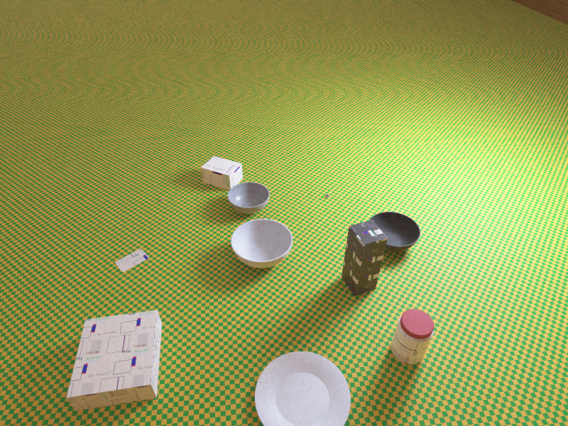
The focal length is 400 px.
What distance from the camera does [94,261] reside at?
1207 millimetres

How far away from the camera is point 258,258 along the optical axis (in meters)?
1.215

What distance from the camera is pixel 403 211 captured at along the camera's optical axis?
4.566ft

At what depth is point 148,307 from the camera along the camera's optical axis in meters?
1.081

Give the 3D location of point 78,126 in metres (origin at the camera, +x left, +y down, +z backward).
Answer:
(0.939, -0.394, -1.839)

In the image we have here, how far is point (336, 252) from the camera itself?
4.069 ft

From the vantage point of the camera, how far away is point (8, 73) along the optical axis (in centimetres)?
231.4

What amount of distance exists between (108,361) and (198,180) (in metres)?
0.775

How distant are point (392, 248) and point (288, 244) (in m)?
0.307

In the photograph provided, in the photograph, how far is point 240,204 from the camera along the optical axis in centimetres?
140.7

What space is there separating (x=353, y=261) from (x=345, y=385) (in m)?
0.305

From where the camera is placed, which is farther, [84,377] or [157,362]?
[157,362]

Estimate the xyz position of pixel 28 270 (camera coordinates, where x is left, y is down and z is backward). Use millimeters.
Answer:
(749, 169, -1178)

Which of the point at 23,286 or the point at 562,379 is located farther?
the point at 23,286

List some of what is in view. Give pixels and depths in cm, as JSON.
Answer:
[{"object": "bowl", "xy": [248, 197], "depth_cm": 143.1}, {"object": "box", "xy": [363, 257], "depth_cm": 101.4}, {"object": "plate", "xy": [302, 392], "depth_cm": 90.3}]

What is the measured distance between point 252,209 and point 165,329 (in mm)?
470

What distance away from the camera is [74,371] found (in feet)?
2.883

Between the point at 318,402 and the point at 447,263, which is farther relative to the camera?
the point at 447,263
